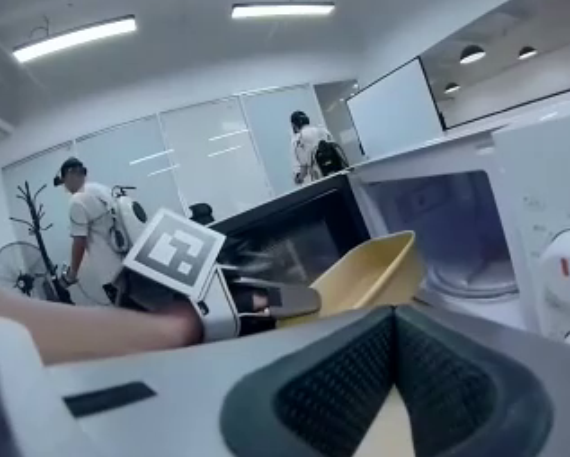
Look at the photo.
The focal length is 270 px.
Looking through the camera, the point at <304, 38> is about 3.62 meters away.
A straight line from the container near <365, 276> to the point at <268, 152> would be 3.59 meters long.
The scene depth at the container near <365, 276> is 0.34 meters.
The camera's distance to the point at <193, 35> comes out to 3.30 meters.
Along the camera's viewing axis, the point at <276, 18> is 3.37 meters out.
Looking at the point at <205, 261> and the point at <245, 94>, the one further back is the point at <245, 94>.
